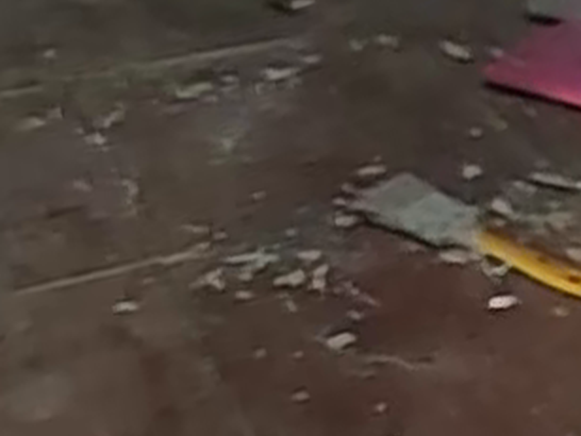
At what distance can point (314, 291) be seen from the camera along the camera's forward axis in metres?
0.851

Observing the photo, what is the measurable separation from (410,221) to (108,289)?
210mm

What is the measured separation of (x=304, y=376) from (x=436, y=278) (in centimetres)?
13.4

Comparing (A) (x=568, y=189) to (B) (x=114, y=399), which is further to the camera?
(A) (x=568, y=189)

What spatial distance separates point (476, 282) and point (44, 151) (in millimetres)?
364

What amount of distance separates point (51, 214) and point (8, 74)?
25.0cm

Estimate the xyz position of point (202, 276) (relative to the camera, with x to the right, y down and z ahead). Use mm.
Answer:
(-58, 38, 871)

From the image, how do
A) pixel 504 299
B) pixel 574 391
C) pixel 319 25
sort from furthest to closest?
pixel 319 25, pixel 504 299, pixel 574 391

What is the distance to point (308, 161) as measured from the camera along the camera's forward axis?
1007 millimetres

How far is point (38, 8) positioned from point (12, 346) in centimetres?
53.8

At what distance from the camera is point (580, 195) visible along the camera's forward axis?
93.6cm

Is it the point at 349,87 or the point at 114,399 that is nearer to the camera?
the point at 114,399

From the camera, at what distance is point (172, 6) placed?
1.243 m

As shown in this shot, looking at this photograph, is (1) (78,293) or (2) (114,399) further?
(1) (78,293)

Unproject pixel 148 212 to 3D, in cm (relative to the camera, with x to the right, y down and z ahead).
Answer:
(-10.0, -0.4, 93.1)

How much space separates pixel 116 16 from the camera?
4.028 feet

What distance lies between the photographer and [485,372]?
0.772 metres

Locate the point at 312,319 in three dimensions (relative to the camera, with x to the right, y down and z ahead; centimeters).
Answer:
(1.3, 6.3, 82.5)

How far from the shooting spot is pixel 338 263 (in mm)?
873

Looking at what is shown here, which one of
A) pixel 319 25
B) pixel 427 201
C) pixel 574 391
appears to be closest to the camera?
pixel 574 391

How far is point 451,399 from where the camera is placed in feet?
2.458

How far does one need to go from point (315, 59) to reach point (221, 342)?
0.407 m

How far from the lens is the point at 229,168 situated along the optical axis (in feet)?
3.288
